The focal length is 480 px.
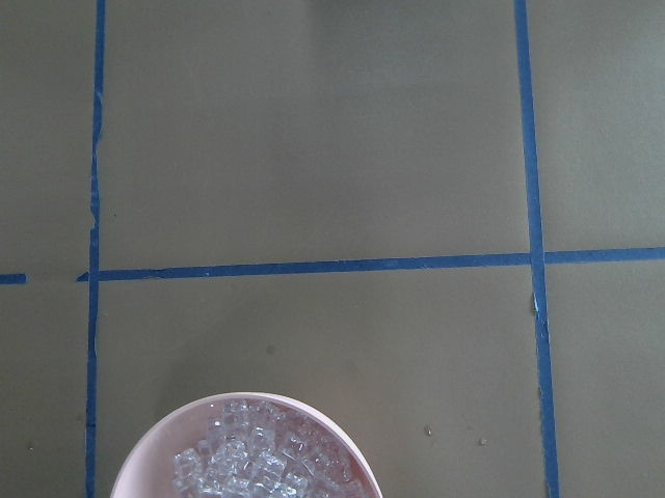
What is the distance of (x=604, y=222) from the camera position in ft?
1.311

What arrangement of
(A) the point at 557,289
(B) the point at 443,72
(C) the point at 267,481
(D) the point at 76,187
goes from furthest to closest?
(D) the point at 76,187 > (B) the point at 443,72 > (A) the point at 557,289 > (C) the point at 267,481

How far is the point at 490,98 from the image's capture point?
42.1 cm

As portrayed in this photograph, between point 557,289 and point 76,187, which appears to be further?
point 76,187

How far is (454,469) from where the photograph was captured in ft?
1.312

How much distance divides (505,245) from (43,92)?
474 millimetres

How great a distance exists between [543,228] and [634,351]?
0.398 ft

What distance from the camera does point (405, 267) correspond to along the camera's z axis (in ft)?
1.377

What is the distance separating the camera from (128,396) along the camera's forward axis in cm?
44.7

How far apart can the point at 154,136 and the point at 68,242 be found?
13.4cm

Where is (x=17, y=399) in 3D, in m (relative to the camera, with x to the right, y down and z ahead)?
(-0.306, 0.148, 0.462)

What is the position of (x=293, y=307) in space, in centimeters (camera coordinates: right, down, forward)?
(-3.6, 5.4, 43.1)

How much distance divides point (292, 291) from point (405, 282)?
0.101 m

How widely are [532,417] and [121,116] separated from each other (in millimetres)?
465

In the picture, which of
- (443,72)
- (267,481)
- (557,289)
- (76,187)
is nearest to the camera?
(267,481)

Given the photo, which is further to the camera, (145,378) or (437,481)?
(145,378)

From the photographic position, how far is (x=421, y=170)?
42.4 centimetres

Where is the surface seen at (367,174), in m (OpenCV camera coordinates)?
(0.030, -0.065, 0.431)

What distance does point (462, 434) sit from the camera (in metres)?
0.402

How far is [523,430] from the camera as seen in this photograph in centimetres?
39.5

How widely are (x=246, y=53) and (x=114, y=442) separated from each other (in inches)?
15.18

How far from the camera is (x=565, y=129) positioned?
41.0 centimetres

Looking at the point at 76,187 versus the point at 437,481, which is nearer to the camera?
the point at 437,481
